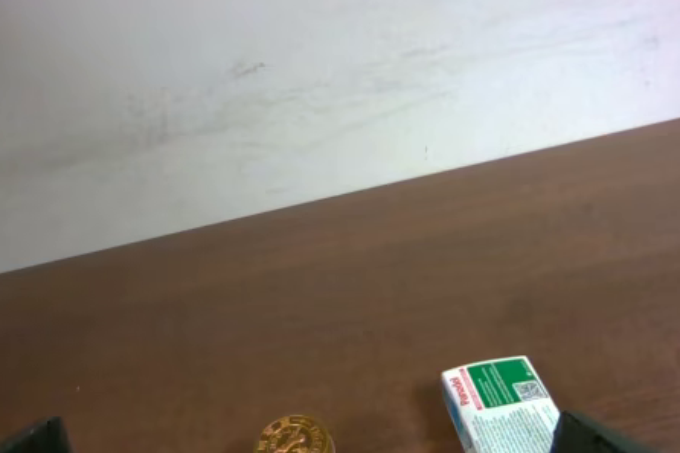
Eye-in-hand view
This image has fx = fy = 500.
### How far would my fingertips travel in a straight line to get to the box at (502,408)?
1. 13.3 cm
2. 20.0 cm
2

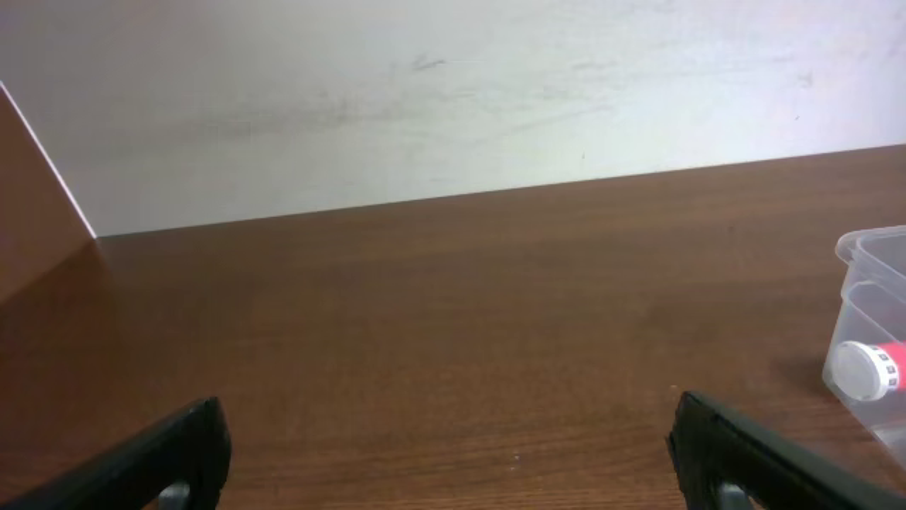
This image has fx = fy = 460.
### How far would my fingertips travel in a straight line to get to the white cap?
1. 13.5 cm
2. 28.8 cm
2

